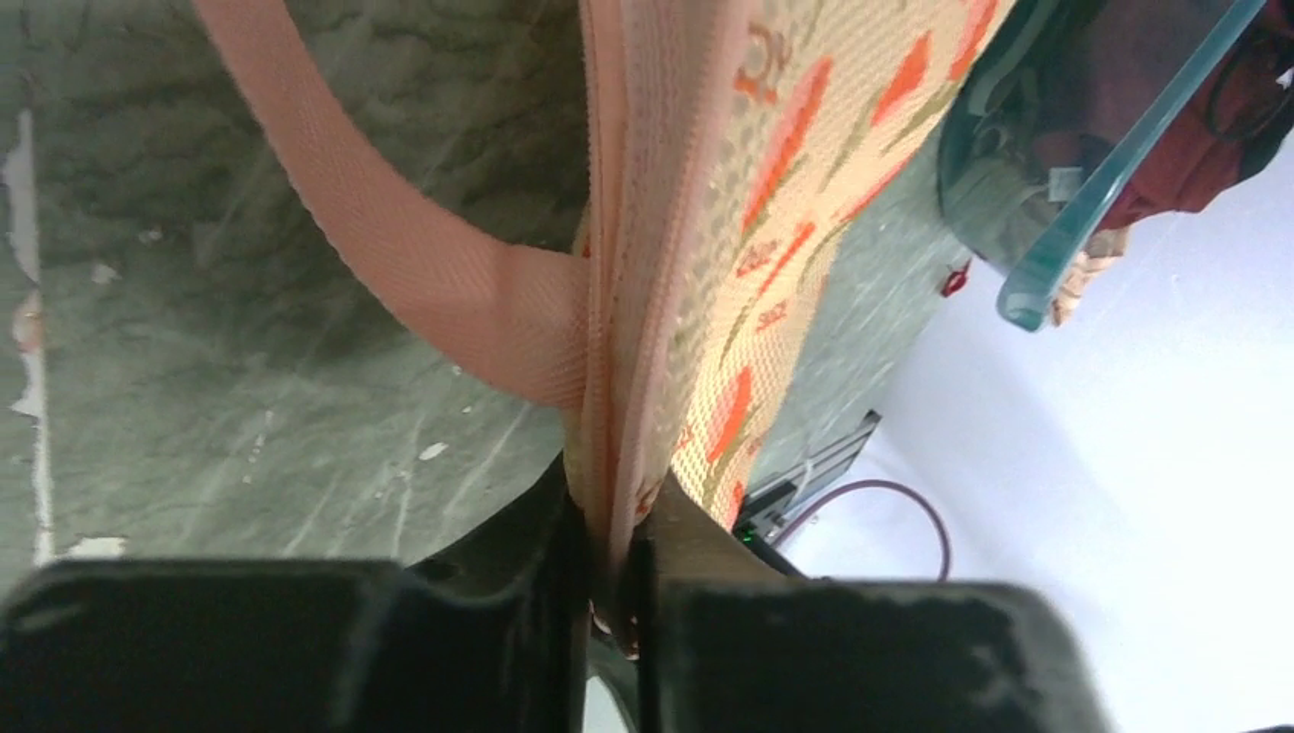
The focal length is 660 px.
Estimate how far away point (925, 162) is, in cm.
33.7
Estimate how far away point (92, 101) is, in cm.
8.8
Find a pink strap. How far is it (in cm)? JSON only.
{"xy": [412, 252], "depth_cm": 10.1}
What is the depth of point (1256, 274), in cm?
48.0
